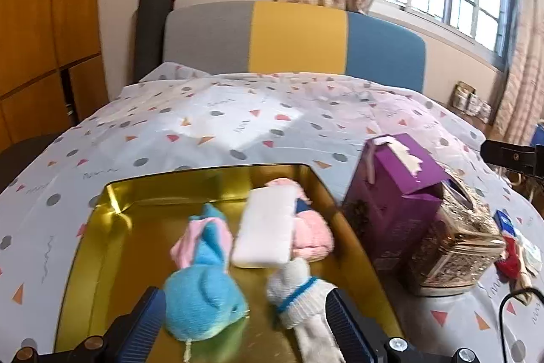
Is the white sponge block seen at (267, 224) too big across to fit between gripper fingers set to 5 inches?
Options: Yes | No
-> No
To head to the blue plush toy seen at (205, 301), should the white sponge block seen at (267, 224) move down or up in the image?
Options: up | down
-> down
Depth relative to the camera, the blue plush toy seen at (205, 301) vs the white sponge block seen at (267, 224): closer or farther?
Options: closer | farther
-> closer
